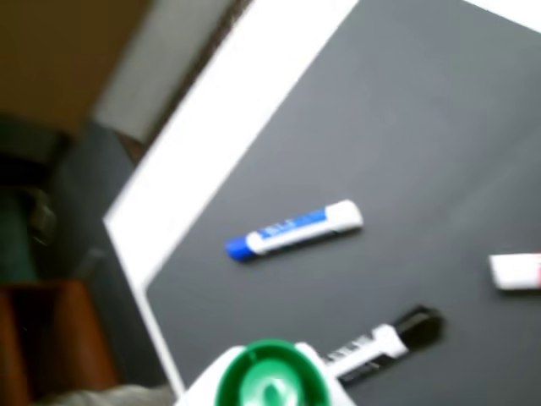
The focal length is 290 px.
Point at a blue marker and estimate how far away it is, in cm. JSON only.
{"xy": [292, 231], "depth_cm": 23.8}
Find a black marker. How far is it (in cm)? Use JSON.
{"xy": [385, 343], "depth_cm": 18.8}
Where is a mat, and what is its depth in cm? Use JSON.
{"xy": [405, 127], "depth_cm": 21.4}
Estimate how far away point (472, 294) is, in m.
0.178
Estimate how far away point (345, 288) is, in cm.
22.2
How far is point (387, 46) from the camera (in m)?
0.231
